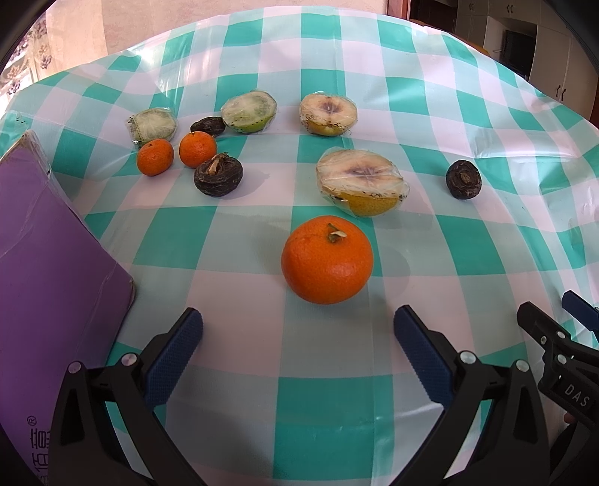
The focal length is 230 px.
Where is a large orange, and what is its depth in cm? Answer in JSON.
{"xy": [327, 258], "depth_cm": 9.6}
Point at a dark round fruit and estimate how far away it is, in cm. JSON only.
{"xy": [462, 178], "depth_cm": 16.4}
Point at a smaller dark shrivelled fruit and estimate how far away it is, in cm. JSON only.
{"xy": [213, 125], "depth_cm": 21.5}
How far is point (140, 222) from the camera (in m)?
0.16
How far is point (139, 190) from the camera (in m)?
0.18
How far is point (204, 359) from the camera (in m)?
0.10
